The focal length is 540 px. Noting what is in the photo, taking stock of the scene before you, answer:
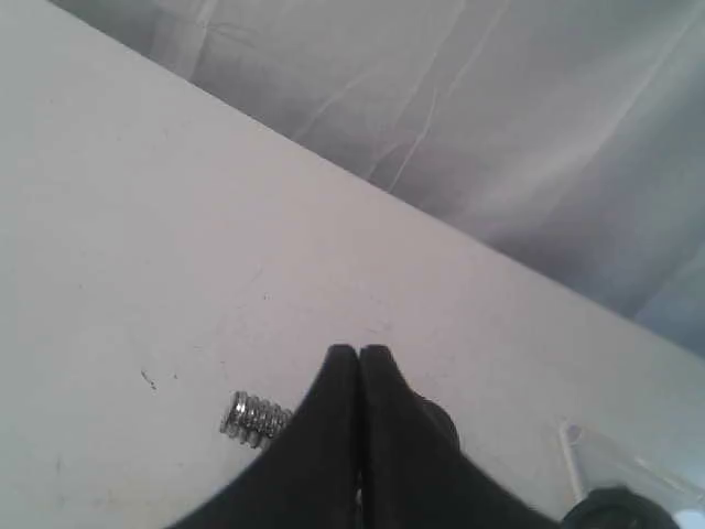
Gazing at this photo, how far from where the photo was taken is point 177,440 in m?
0.292

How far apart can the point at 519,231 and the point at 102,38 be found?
59.6 cm

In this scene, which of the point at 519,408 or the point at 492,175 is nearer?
the point at 519,408

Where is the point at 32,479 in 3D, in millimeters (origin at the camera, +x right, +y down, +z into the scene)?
(-141, 106, 243)

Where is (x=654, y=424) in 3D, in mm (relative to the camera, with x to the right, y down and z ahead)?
(340, 206, 612)

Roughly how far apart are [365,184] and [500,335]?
26.1cm

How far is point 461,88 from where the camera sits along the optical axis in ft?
2.227

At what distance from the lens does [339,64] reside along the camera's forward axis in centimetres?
67.1

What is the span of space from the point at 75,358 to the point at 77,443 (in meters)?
0.051

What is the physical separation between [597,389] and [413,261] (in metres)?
0.246

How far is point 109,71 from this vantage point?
59.8cm

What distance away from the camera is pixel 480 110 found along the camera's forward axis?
0.691 m

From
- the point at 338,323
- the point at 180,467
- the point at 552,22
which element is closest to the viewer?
the point at 180,467

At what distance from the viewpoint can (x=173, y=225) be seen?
0.436 meters

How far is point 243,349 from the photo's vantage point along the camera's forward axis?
0.367m

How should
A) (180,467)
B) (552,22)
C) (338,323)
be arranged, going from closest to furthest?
(180,467) < (338,323) < (552,22)

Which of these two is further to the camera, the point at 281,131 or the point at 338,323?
the point at 281,131

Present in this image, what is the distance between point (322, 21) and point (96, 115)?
283 mm

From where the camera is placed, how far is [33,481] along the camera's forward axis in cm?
24.2

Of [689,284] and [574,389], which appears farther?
[689,284]

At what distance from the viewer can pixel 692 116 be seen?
67.3cm

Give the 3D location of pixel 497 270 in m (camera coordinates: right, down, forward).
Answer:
(0.196, 0.040, 0.723)

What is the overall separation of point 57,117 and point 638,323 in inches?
32.40
